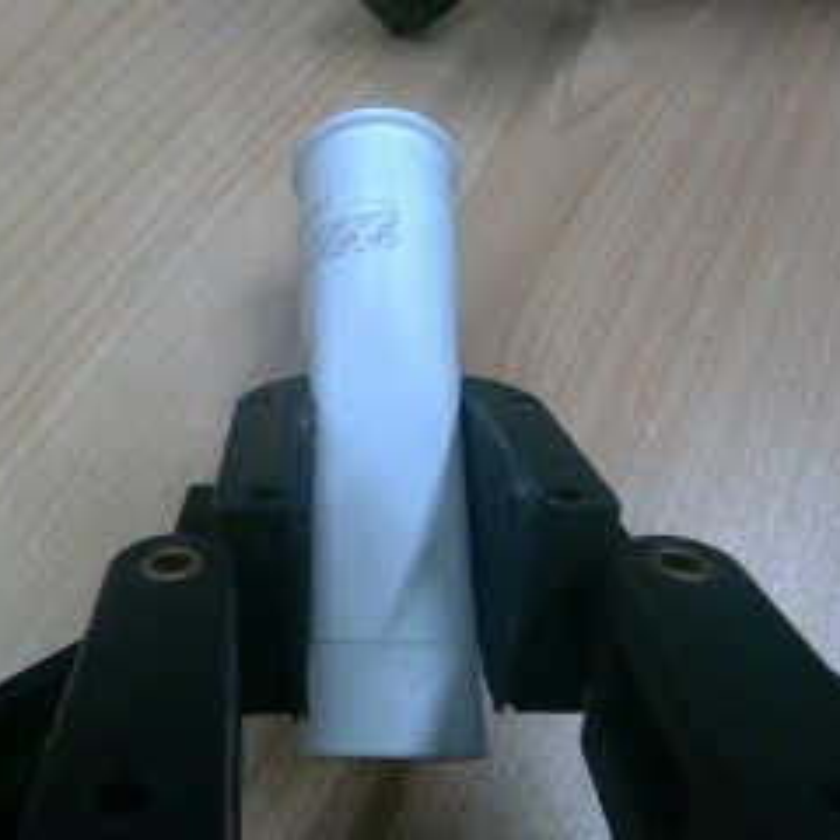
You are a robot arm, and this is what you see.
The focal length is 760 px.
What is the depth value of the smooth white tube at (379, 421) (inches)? about 3.7 in
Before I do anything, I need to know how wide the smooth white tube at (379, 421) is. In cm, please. about 1.8 cm
